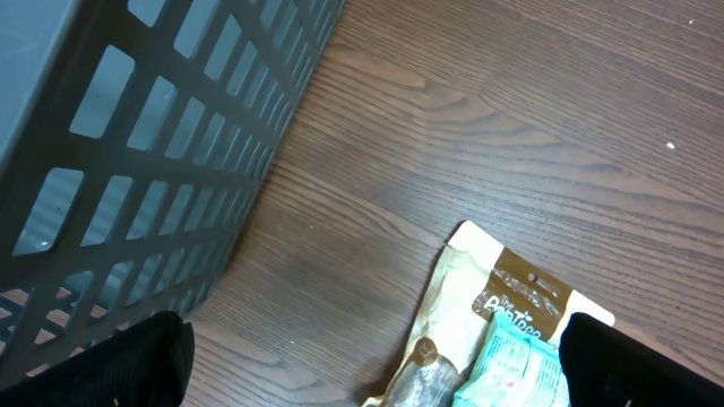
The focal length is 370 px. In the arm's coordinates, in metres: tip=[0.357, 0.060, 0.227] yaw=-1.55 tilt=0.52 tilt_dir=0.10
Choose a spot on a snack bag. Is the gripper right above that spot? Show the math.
Snack bag: pixel (487, 283)
Going straight down, the gripper lands at: (374, 257)
Gap right in the picture ≈ 0.096 m
Gap up in the picture ≈ -0.019 m
Picture right, in the arm's axes = (cos(yaw), sin(yaw)) = (cos(-1.55), sin(-1.55)) = (0.021, -1.000)
Picture up, in the arm's axes = (-sin(yaw), cos(yaw)) = (1.000, 0.021)
Move = gap right × picture right + gap up × picture up = 0.096 × (0.021, -1.000) + (-0.019) × (1.000, 0.021) = (-0.017, -0.096) m
New position = tip + move = (0.357, 0.060) + (-0.017, -0.096) = (0.340, -0.036) m
Length of the move = √((-0.017)² + (-0.096)²) = 0.097 m
Lined up (within 0.02 m)? 0.097 ≥ 0.02, so no
